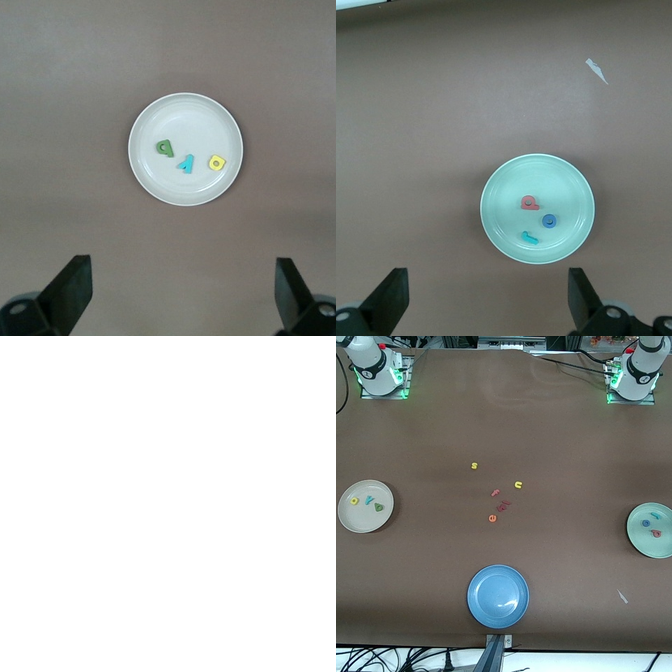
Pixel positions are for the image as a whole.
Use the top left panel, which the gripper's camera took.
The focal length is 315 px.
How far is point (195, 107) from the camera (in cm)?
55.0
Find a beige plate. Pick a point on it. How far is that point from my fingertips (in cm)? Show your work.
Where the fingertips would meet: pixel (186, 264), depth ≈ 16.4 cm
Beige plate: pixel (184, 116), depth ≈ 55.5 cm
Forward = object depth - fingertip depth = 55.5 - 16.4 = 39.1 cm
Right of the fingertips ≈ -2.8 cm
Down from the fingertips ≈ -11.9 cm
Distance = sqrt(forward^2 + right^2 + down^2) = sqrt(39.1^2 + (-2.8)^2 + (-11.9)^2) = 41.0 cm
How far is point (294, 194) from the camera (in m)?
0.575
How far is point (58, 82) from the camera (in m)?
0.556
